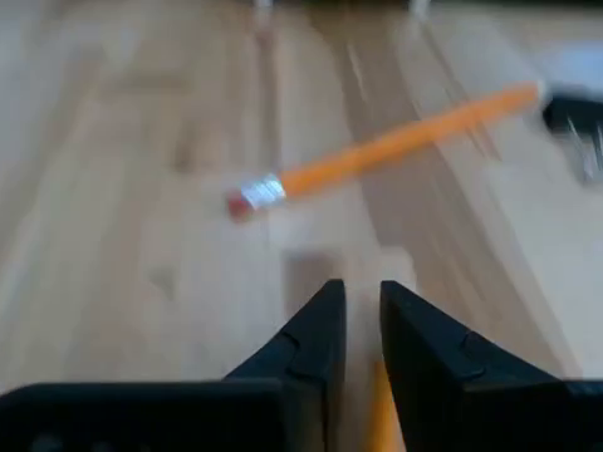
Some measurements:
> What's the camera depth reading for the surface at (436, 373)?
Somewhere near 0.065 m.
> Give the pixel coordinates of an orange pencil. It may not be in the frame, in which case answer "N/A".
(397, 145)
> does the surface at (258, 131) sit closer to the lens than the stick at (380, 414) does
Write 1 for yes and 0 for no. It may not be in the frame, in which case answer "N/A".
0
> how far the surface at (490, 220) from the surface at (515, 374)
Roughly 0.110 m.
